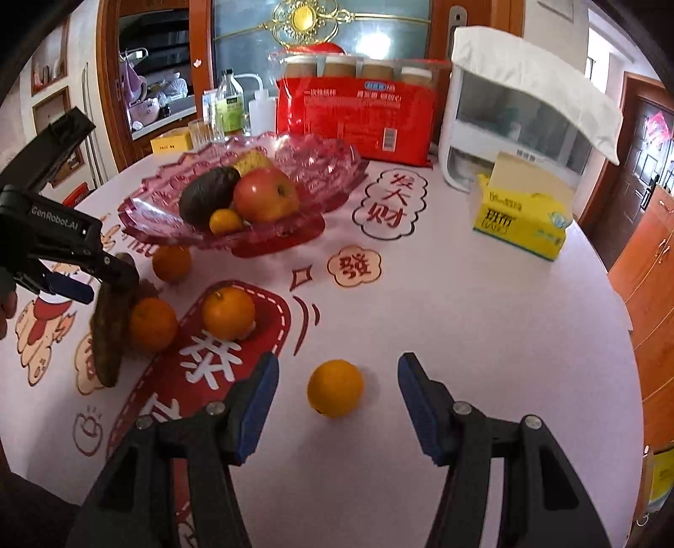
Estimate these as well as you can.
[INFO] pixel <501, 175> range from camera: 27.5 centimeters
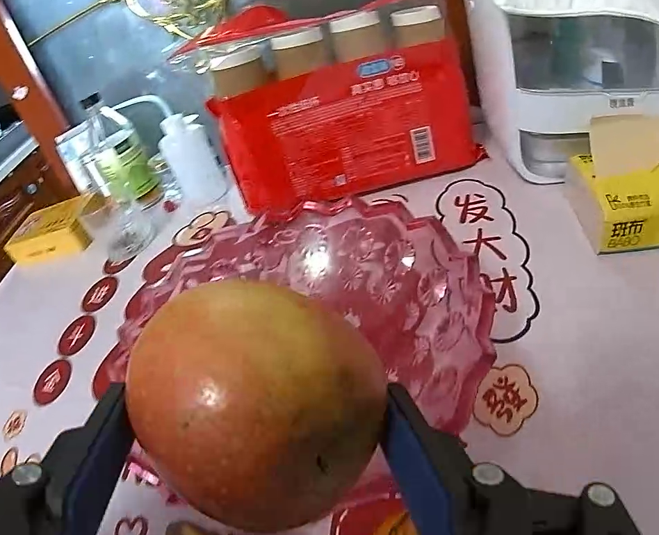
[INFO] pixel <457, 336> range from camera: 26.3 centimeters
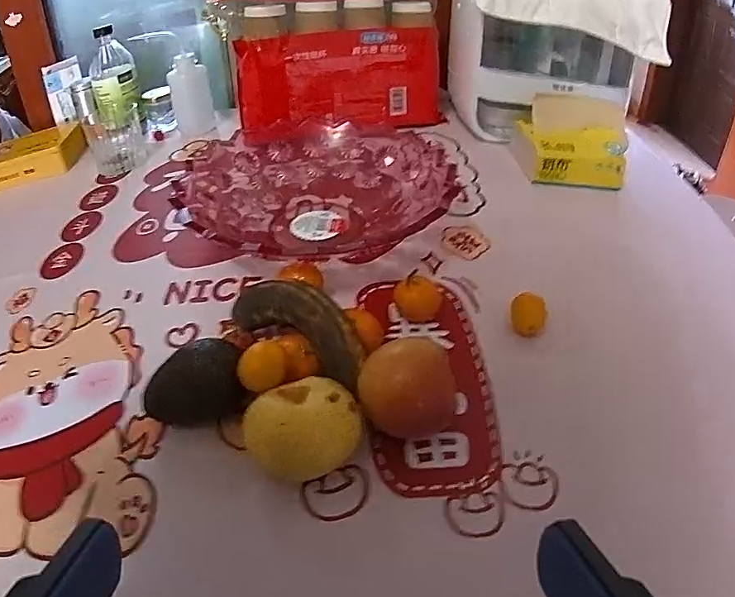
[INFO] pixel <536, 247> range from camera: 51.0 centimeters
